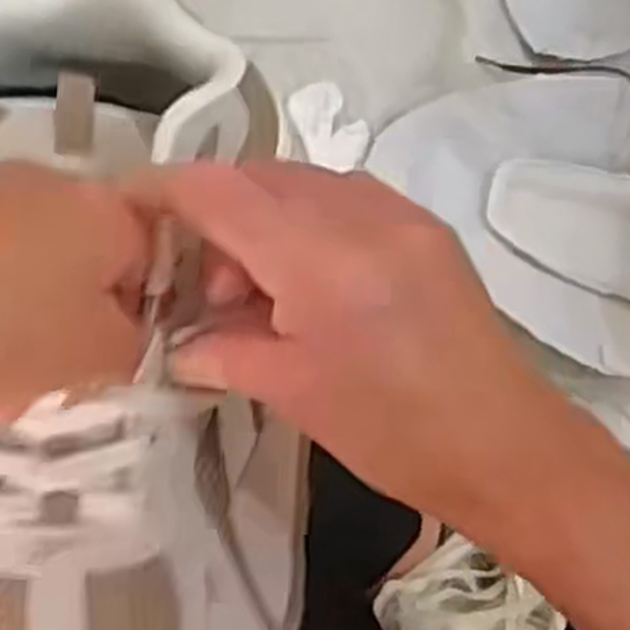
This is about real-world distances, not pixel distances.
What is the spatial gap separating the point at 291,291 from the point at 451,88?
49.2cm

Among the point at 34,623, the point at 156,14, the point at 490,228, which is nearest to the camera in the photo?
the point at 34,623

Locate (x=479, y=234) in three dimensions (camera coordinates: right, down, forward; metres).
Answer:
(0.113, -0.056, 0.722)

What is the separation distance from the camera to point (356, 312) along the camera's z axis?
264 mm

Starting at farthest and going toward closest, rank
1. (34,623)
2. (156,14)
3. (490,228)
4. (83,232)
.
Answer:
(490,228) → (156,14) → (34,623) → (83,232)

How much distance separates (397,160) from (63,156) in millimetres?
420

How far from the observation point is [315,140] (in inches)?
27.87

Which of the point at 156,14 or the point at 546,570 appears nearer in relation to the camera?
the point at 546,570

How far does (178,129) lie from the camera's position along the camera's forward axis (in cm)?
29.8

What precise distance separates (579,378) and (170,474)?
42.8cm

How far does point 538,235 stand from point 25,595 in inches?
19.59

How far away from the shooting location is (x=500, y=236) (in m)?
0.720

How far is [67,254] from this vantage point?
0.812 ft

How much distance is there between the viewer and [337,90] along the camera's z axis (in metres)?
0.711

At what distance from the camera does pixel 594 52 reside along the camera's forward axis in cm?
74.0

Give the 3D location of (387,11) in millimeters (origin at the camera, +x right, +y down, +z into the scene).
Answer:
(51, -215, 730)

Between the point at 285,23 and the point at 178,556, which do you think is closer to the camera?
the point at 178,556

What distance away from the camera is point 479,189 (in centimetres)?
72.0

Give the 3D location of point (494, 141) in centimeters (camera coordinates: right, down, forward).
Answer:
(12.4, -12.0, 72.0)

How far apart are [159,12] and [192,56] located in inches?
0.70

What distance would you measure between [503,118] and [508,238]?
8.2 centimetres

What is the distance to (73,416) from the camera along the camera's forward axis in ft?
1.003

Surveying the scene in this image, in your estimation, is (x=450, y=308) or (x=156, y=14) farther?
(x=156, y=14)
